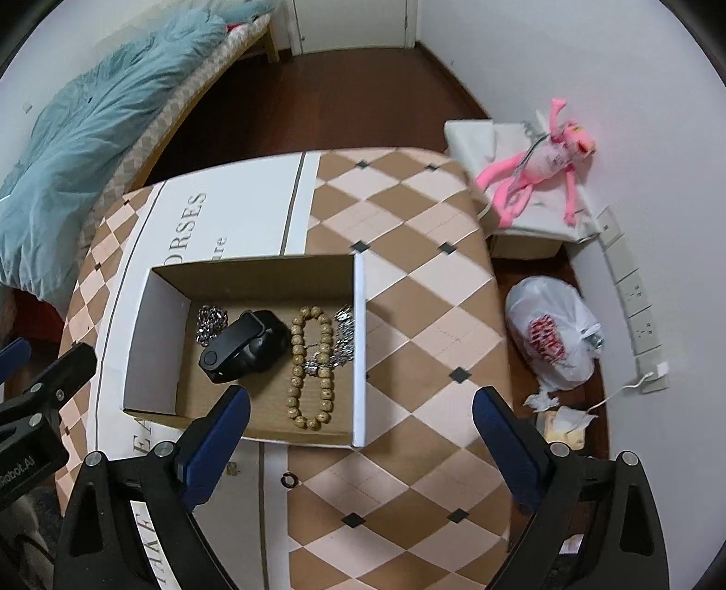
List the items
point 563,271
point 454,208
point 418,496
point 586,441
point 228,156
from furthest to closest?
point 228,156 → point 563,271 → point 586,441 → point 454,208 → point 418,496

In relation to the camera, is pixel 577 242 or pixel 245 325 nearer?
pixel 245 325

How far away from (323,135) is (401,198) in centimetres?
96.9

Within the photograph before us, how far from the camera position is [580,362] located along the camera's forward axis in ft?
1.608

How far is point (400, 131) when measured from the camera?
3.455ft

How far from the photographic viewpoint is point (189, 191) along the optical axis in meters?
0.320

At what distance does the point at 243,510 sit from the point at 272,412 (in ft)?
0.311

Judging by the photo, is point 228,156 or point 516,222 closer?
point 516,222

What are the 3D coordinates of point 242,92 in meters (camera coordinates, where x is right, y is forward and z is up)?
(-0.730, 1.322, 1.258)

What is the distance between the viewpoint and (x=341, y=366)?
22.0 cm

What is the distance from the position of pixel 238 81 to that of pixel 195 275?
2026 millimetres

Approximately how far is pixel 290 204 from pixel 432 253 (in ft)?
0.521

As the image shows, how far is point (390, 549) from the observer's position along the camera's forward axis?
0.157 metres

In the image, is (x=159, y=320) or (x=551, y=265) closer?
(x=159, y=320)

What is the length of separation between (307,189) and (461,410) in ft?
0.886

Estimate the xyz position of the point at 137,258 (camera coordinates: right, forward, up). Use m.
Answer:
(-0.286, 0.279, 0.051)

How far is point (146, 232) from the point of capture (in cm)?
29.6

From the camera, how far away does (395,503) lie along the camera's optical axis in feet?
0.575

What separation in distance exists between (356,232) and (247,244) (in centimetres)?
11.3

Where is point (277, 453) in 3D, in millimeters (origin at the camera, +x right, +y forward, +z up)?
(-68, 194, -124)

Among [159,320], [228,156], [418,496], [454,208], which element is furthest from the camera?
[228,156]

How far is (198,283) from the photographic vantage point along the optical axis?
0.214m

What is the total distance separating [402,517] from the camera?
0.170m
